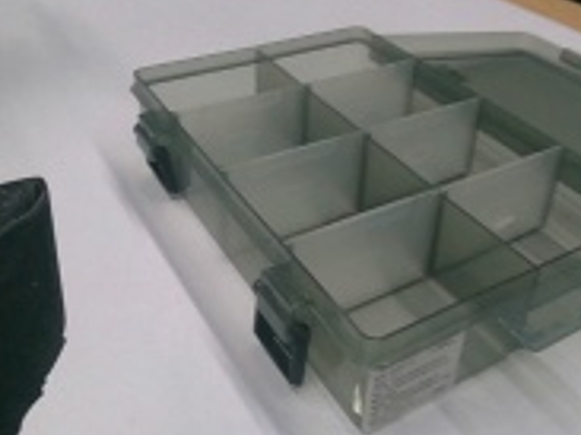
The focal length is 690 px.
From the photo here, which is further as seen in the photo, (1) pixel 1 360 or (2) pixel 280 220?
(2) pixel 280 220

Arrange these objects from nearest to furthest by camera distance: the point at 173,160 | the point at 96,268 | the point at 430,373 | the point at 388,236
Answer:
the point at 430,373 < the point at 388,236 < the point at 96,268 < the point at 173,160

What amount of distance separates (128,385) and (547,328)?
13.2 cm

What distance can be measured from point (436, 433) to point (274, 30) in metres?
0.327

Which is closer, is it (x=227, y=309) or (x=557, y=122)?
(x=227, y=309)

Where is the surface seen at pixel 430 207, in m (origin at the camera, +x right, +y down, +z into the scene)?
(0.050, -0.004, 0.244)

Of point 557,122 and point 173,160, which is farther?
point 557,122

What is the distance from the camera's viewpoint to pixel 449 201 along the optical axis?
0.239 meters

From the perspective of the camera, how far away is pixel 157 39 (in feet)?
1.483

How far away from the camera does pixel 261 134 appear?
314 millimetres

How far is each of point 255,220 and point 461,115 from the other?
122 millimetres

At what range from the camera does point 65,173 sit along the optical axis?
0.326 metres

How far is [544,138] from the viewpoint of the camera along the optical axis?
275 mm

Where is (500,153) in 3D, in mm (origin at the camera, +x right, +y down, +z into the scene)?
(94, -28, 302)

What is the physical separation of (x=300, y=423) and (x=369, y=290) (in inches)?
2.26

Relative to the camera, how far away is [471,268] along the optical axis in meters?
0.232

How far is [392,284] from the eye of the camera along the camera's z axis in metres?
0.259

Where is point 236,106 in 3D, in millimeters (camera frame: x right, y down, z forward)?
(-23, -48, 298)

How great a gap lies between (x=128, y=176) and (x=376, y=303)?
13.7 cm

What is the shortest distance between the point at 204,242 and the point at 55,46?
0.226m

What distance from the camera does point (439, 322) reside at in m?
0.194

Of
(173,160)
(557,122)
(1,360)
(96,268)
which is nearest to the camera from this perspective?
(1,360)

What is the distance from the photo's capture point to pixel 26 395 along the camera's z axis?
0.272 ft
